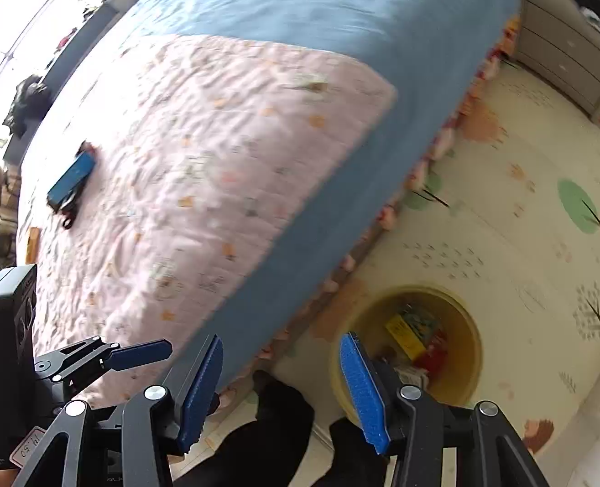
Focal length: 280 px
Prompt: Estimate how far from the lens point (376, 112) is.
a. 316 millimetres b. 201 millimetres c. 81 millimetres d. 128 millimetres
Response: a

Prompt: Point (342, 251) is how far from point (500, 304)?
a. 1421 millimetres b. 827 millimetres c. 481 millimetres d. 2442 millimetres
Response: c

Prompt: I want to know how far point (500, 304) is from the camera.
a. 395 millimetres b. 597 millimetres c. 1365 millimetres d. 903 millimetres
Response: b

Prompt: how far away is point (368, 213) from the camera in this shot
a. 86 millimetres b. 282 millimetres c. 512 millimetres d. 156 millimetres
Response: c

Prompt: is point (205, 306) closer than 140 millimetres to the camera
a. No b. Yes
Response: a

